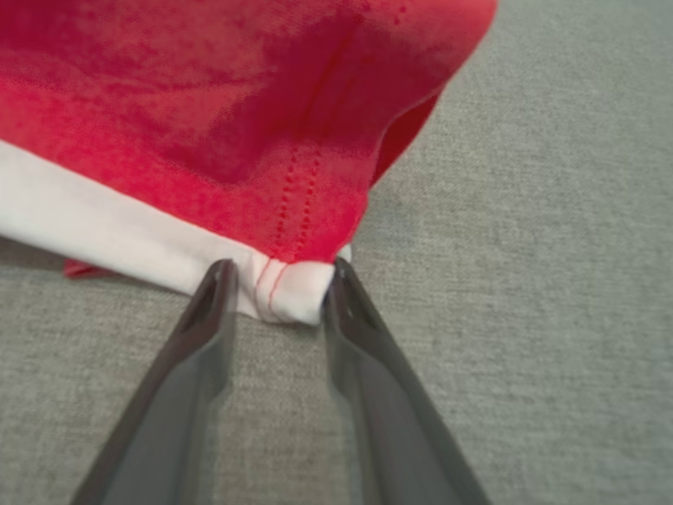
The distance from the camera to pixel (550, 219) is 0.131 m.
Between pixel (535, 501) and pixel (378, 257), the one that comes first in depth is pixel (535, 501).
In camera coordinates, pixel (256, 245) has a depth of 0.098 m.
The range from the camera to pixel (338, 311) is 0.082 m.
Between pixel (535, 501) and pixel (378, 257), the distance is 0.059 m.
